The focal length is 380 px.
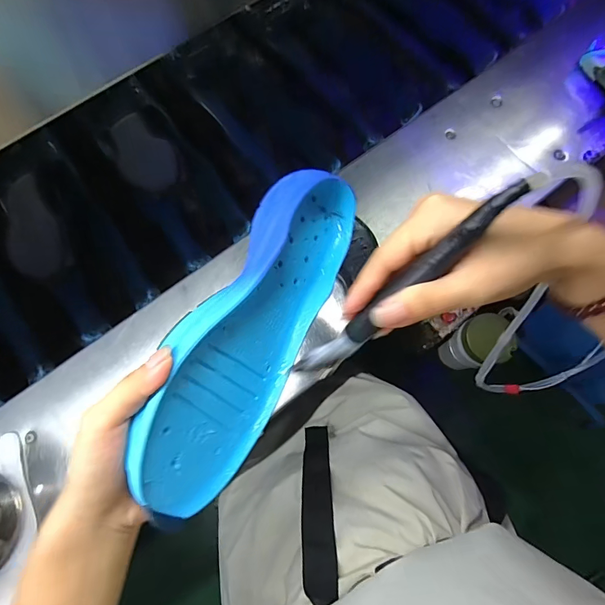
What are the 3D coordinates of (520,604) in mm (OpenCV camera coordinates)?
(109, 151, 190)

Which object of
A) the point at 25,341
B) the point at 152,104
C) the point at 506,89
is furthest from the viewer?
the point at 152,104

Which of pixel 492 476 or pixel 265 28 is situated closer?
pixel 265 28

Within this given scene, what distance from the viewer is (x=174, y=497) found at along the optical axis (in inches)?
9.10

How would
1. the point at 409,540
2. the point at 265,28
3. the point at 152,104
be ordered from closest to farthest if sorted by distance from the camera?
the point at 409,540 < the point at 152,104 < the point at 265,28

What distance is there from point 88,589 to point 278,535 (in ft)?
0.806

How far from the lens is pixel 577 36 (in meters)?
0.654

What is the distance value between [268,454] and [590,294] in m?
0.530

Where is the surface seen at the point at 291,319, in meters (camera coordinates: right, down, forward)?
(-0.009, 0.014, 0.316)

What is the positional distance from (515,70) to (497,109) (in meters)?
0.084

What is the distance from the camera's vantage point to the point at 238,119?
75.5 centimetres

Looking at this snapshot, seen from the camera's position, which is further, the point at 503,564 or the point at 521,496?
the point at 521,496

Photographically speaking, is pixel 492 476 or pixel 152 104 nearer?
pixel 152 104

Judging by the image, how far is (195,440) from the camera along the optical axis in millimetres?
252

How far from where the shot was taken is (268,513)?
456 mm

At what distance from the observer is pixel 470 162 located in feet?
2.046

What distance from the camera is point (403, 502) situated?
362 millimetres

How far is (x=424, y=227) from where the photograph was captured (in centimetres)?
19.8

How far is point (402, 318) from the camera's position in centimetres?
20.0

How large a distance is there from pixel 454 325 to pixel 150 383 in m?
0.499

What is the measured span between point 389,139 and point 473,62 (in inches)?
11.23

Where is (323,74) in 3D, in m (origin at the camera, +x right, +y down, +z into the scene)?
(0.038, -0.425, 0.711)

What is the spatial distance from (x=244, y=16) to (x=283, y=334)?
802mm
